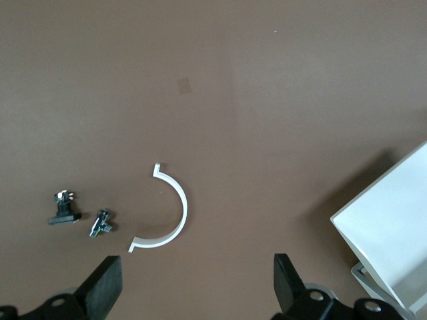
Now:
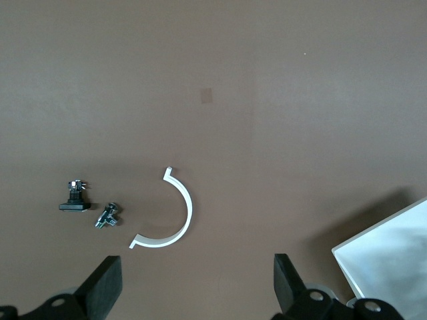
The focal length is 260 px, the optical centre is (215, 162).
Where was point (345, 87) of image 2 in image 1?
[318, 59]
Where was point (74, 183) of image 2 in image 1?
[60, 195]
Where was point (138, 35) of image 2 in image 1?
[105, 33]
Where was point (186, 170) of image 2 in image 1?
[175, 163]
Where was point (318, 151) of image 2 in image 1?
[302, 126]
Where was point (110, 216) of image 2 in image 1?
[104, 222]
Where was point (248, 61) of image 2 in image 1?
[221, 46]
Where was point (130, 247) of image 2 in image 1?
[129, 251]
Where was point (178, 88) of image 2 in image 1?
[154, 82]
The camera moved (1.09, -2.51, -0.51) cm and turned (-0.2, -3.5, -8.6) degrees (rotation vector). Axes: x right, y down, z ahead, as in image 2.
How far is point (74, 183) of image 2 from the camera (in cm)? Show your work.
In image 1: (60, 195)
Lens distortion: small
With the camera's turn undone = (60, 195) rotated by (0.2, 3.5, 8.6) degrees = (78, 171)
Shift in y = 171 - 183 = -12 px
Pixels from centre = 171 - 162 = 9 px
Depth = (focal length * move down - pixels from centre * move ahead) / shift = (260 * (-2.51) - 9 * (-0.51)) / (-12) = (-652.6 - (-4.59)) / (-12) = -648.01 / (-12) = 54.0 cm
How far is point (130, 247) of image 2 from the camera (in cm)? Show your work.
In image 1: (129, 251)
Lens distortion: small
With the camera's turn undone = (129, 251) rotated by (0.2, 3.5, 8.6) degrees = (134, 236)
Shift in y = 236 - 247 = -11 px
Pixels from centre = 236 - 162 = 74 px
Depth = (focal length * move down - pixels from centre * move ahead) / shift = (260 * (-2.51) - 74 * (-0.51)) / (-11) = (-652.6 - (-37.74)) / (-11) = -614.86 / (-11) = 55.9 cm
